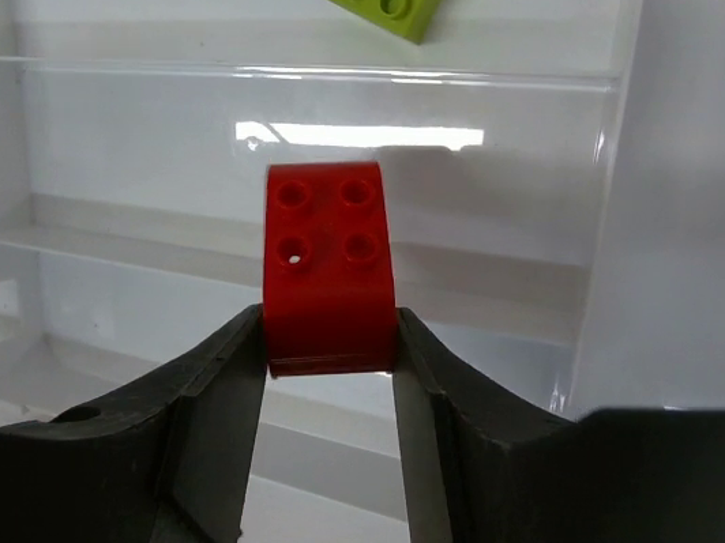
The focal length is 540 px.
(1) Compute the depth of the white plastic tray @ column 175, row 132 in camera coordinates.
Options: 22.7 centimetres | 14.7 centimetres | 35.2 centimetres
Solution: 22.7 centimetres
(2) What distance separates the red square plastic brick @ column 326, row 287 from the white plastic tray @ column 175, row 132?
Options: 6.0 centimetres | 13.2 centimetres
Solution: 13.2 centimetres
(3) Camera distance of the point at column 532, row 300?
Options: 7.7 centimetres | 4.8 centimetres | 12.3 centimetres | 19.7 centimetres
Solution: 19.7 centimetres
